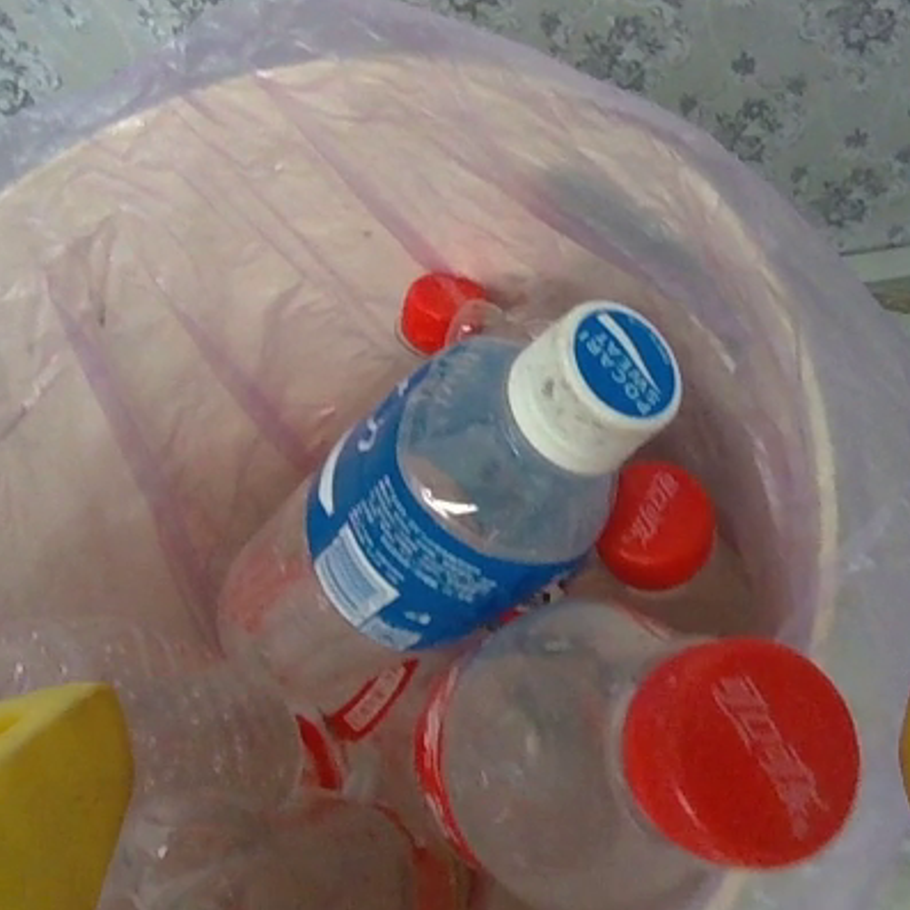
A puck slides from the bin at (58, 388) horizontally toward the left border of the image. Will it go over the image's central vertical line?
no
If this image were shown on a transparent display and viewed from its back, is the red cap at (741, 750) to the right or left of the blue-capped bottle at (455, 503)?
left
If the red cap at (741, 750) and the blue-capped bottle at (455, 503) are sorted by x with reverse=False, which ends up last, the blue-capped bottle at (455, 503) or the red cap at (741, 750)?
the red cap
